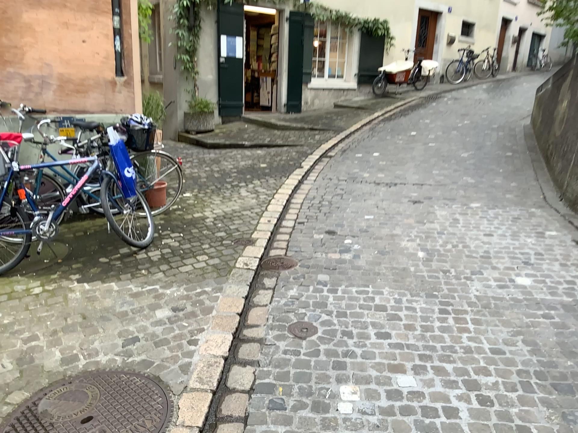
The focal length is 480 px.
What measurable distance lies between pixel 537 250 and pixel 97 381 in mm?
3500

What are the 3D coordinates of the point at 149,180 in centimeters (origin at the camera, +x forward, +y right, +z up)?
(466, -131, 35)

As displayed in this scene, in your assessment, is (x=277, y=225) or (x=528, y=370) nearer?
(x=528, y=370)

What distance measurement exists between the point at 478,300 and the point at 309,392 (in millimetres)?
1497

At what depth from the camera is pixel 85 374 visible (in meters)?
2.41

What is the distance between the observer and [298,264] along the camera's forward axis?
3.79 metres

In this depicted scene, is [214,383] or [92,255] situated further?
[92,255]

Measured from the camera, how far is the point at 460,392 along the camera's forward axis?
231 cm

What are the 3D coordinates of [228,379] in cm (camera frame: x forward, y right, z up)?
(242, -28, -82)

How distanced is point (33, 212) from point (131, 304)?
4.03 ft

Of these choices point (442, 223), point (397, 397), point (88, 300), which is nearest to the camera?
point (397, 397)

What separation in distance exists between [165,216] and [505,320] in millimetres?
3202

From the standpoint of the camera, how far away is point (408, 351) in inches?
104

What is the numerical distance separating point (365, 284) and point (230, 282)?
966 mm

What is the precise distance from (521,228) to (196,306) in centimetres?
321

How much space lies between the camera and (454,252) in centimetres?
399

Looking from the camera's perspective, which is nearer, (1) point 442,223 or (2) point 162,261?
(2) point 162,261

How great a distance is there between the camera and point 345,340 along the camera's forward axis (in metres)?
2.74

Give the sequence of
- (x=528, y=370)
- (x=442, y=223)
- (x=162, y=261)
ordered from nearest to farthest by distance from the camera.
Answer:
(x=528, y=370) < (x=162, y=261) < (x=442, y=223)

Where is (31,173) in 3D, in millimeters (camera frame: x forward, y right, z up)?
(3670, -1931, 330)

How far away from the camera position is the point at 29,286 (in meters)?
3.40

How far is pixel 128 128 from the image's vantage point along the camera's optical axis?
4223 millimetres

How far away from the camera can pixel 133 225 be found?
4.50 metres
